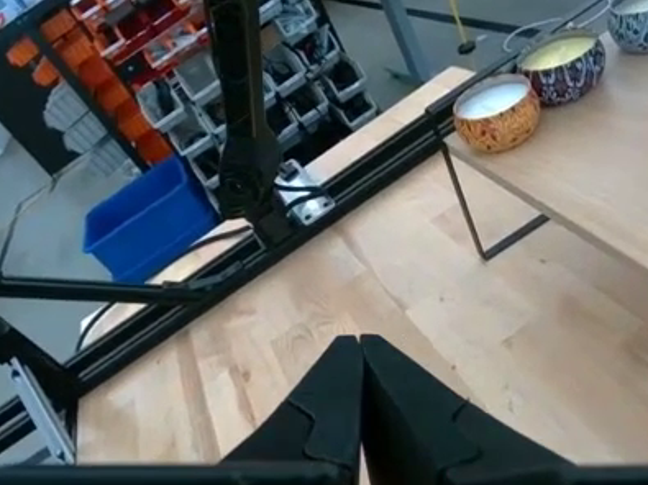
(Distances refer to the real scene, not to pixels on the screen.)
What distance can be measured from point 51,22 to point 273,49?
0.936m

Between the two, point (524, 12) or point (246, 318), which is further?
point (524, 12)

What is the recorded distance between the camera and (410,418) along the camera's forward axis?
0.068 meters

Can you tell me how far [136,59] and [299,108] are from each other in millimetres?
697

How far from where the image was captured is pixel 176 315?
70.3 centimetres

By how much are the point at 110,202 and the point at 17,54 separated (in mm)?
729

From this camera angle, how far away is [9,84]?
3917mm

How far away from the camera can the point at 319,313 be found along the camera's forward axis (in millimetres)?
606

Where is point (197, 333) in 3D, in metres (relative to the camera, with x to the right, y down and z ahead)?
(-0.167, 0.120, 0.686)

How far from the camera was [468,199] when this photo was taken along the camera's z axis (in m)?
0.633

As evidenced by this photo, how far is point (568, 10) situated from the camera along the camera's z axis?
2.630m

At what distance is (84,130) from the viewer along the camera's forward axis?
248.6 cm

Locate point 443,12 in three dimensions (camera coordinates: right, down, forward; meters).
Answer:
(0.730, -1.417, 3.352)

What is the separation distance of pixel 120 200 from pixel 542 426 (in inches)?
92.24

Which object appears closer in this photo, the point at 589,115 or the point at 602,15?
the point at 589,115

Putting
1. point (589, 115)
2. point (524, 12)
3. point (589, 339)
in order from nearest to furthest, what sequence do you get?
point (589, 115) → point (589, 339) → point (524, 12)

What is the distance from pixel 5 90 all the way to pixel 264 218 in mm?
4148

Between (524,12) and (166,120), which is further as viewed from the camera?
(524,12)

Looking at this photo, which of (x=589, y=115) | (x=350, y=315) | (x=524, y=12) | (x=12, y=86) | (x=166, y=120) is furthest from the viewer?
(x=12, y=86)

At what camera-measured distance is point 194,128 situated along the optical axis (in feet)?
7.351

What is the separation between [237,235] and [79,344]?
28.7 centimetres

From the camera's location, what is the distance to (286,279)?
2.235 ft

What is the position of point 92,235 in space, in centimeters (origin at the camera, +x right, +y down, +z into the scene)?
(-103.9, -3.2, 233.2)
